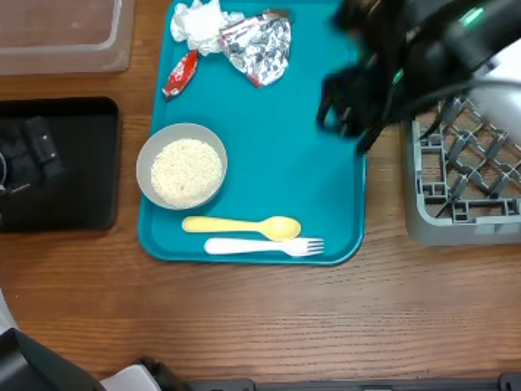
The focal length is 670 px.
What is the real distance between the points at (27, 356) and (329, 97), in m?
0.348
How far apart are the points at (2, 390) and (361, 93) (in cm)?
37.8
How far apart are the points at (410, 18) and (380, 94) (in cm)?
10.4
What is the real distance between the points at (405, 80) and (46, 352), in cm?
35.5
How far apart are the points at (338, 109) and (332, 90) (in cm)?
2.0
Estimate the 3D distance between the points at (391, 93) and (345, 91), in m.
0.044
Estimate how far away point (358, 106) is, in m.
0.634
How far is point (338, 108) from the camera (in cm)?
64.7
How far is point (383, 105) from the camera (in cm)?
64.2
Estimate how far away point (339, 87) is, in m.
0.642
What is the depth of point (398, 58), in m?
0.609
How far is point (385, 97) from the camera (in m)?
0.634
